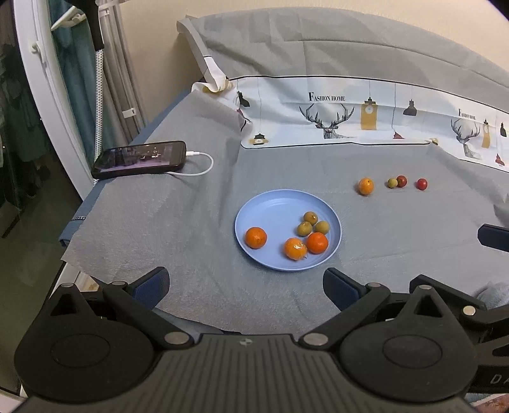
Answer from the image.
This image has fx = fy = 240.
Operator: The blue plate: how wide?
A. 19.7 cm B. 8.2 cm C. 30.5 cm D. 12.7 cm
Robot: A
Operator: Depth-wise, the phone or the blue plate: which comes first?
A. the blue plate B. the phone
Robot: B
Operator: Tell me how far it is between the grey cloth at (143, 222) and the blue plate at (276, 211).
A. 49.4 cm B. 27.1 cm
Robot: B
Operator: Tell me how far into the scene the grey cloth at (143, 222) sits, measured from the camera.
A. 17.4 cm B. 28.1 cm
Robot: B
